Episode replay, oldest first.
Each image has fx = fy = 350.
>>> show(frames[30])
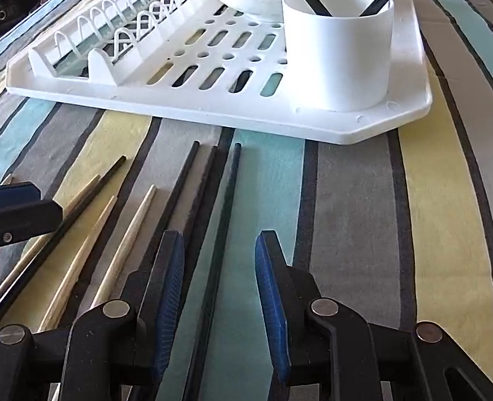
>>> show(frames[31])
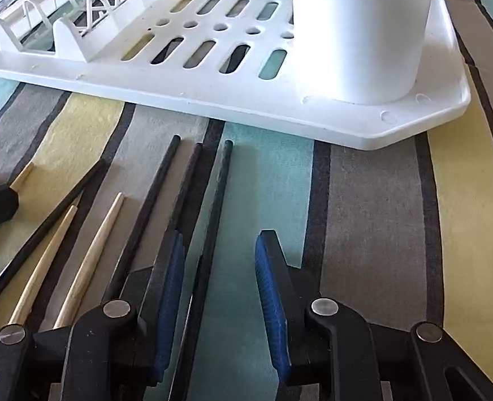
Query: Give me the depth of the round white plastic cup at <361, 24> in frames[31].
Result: Looks like 12.0 cm.
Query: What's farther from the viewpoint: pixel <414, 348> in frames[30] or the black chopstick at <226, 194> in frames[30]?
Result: I think the black chopstick at <226, 194> in frames[30].
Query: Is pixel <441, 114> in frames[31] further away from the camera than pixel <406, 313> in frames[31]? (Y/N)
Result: Y
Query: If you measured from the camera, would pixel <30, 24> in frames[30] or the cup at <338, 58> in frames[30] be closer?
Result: The cup at <338, 58> in frames[30] is closer to the camera.
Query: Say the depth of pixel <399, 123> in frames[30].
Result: 18.3 cm, roughly.
